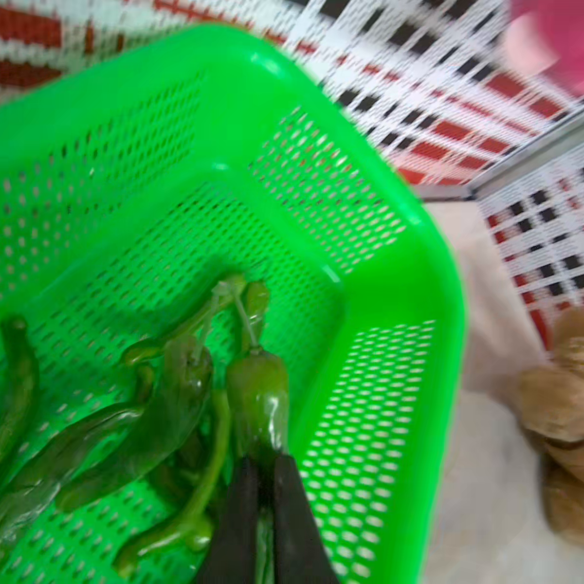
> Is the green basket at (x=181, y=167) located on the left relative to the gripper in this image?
Yes
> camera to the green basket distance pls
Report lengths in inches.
~10.3 in
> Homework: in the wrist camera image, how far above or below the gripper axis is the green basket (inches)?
2.0 in up
